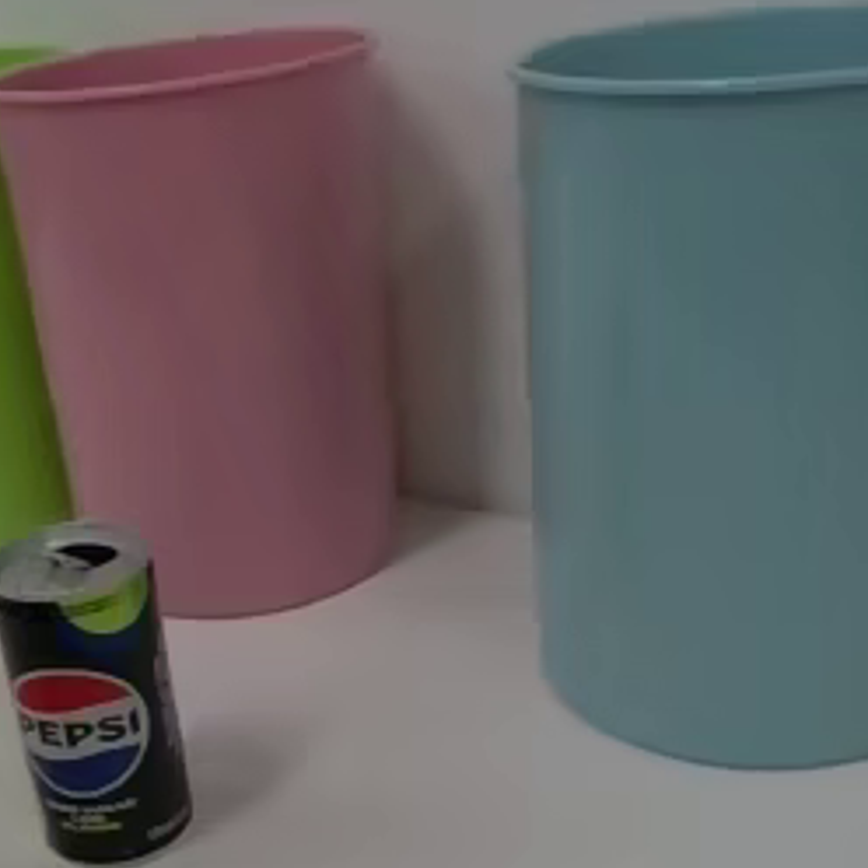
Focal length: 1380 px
Q1. How wide must the gripper open to fit around the pink bin?
A1. About 0.143m.

Q2. Next: overall length of the pink bin.
A2. About 0.258m.

Q3. Please work out how wide the black can is.
A3. About 0.047m.

Q4. Quick question, how long is the black can?
A4. About 0.110m.

Q5. What distance is the black can from the camera at?
A5. About 0.412m.

